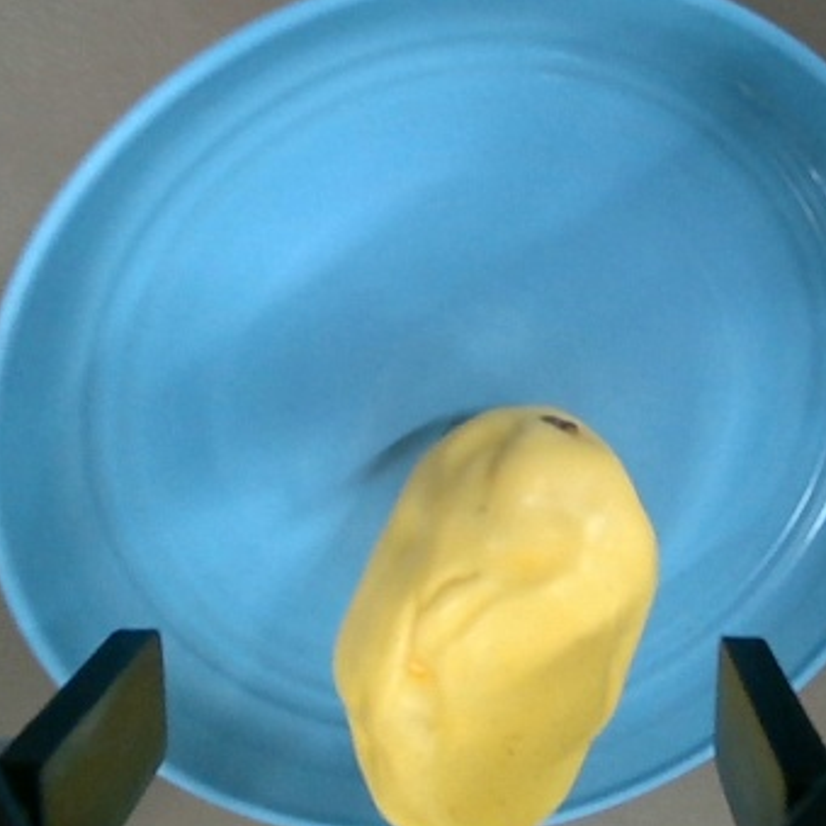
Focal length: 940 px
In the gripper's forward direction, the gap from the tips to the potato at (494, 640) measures 0.7 cm.
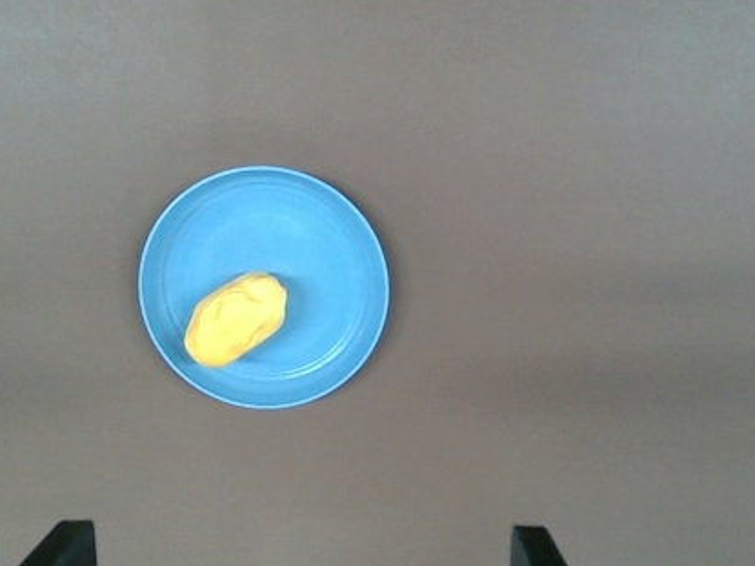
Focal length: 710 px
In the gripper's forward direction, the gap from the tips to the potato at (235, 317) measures 37.0 cm.
